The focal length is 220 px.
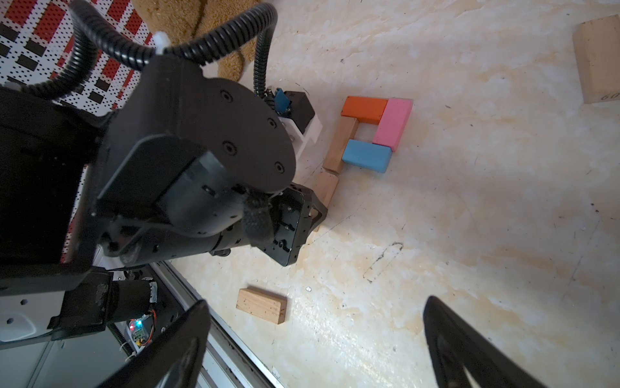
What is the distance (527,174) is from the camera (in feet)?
0.685

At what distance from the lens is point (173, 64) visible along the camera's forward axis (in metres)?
0.085

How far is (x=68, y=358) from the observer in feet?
1.619

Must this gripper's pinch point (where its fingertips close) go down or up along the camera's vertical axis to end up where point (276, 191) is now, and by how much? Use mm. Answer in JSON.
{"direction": "up", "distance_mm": 50}

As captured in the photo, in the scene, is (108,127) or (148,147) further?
(108,127)

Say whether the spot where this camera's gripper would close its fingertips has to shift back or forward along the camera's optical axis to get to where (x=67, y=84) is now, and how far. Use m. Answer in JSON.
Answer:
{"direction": "forward", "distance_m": 0.019}

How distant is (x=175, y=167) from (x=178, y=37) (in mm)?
440

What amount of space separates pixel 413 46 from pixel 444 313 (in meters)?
0.333

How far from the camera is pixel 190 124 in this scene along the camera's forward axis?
7.8 cm

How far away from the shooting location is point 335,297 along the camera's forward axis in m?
0.262

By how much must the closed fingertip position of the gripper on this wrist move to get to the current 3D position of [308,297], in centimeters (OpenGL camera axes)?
(-0.5, -7.7, -18.3)

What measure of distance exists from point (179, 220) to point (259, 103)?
69 millimetres

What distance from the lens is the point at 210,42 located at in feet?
0.307

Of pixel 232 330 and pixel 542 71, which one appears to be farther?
pixel 232 330

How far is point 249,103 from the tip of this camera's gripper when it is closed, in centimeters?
9.8

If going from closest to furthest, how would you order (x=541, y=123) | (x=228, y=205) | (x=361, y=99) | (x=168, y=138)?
1. (x=168, y=138)
2. (x=228, y=205)
3. (x=541, y=123)
4. (x=361, y=99)

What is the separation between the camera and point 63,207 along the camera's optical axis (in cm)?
10.1

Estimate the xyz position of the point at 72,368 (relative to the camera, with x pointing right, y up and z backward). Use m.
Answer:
(-0.524, -0.362, -0.475)

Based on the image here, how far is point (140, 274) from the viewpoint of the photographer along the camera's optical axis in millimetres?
446

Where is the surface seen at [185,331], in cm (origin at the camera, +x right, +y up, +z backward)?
(-4.8, -5.0, -8.3)

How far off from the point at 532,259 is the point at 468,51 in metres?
0.229

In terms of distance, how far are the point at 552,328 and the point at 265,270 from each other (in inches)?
11.79

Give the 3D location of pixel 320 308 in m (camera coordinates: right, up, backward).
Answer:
(0.011, -0.135, -0.268)

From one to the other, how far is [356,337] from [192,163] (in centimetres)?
24.4

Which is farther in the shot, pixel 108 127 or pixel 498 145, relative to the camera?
pixel 498 145

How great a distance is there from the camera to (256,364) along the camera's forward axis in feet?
0.949

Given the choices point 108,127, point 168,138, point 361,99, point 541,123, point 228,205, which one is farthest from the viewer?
point 361,99
